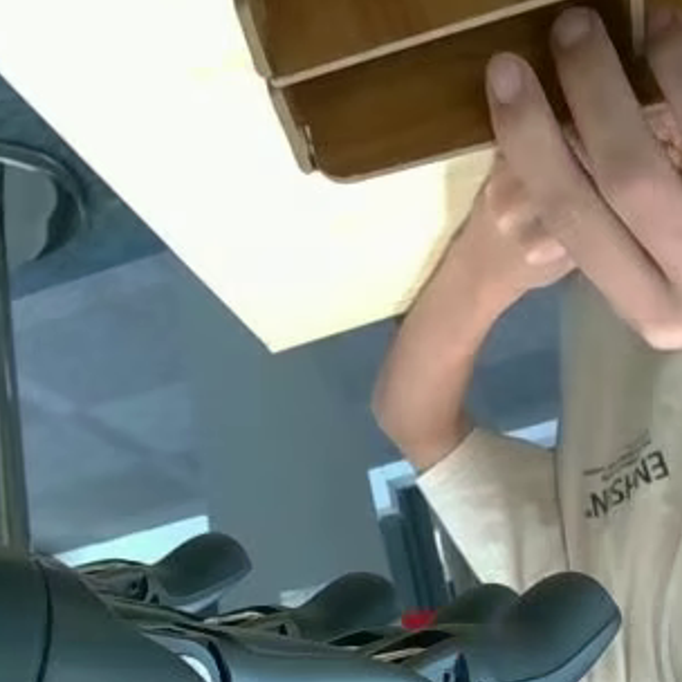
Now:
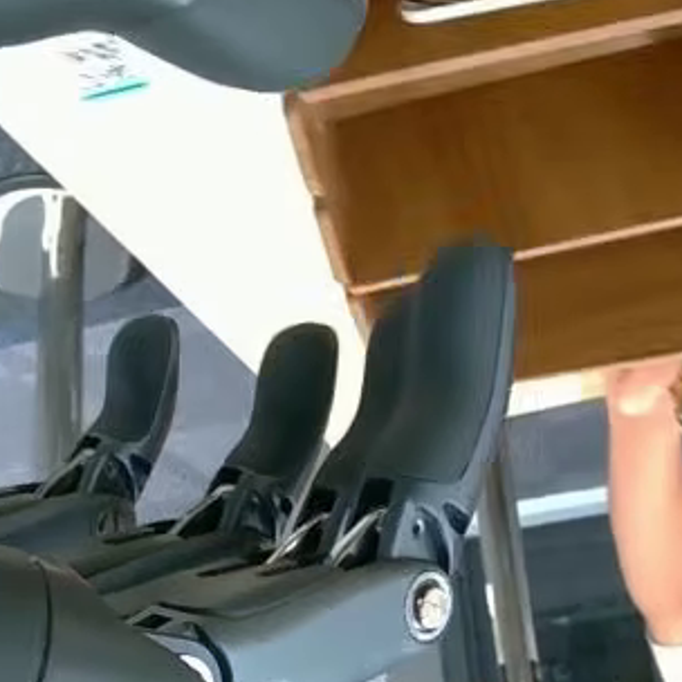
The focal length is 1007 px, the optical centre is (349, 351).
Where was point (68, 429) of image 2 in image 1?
[5, 407]
